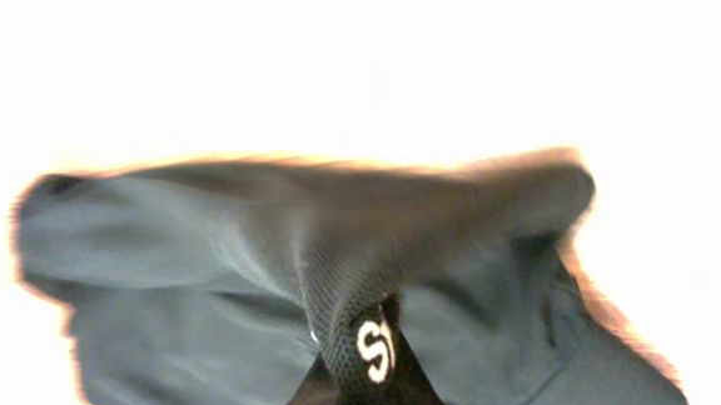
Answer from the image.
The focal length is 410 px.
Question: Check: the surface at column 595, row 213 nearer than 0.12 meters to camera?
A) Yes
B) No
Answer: B

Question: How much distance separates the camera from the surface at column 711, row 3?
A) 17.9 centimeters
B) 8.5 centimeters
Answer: A

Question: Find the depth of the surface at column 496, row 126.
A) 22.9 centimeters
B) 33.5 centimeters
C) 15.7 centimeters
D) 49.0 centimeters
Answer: A

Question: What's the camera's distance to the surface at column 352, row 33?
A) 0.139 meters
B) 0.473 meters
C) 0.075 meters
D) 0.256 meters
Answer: D

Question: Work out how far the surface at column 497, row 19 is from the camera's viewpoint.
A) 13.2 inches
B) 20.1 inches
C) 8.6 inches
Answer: C

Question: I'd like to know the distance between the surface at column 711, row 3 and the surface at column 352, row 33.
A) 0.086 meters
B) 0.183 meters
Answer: B

